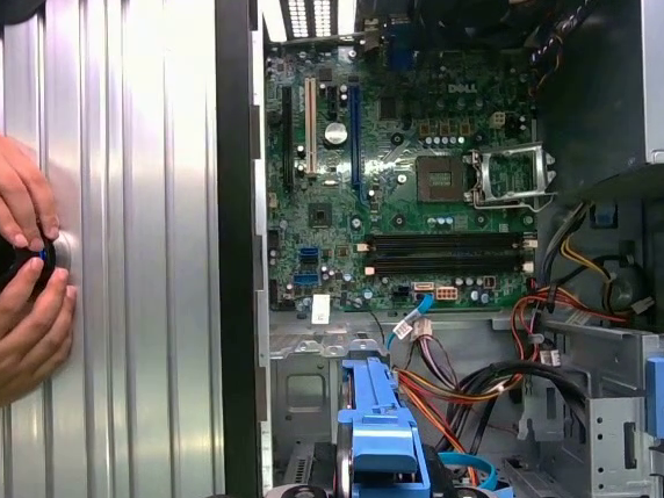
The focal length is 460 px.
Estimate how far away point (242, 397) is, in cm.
26.0
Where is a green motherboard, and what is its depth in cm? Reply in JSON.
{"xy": [377, 225], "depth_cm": 41.7}
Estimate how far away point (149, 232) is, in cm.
43.4
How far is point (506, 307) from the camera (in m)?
0.421
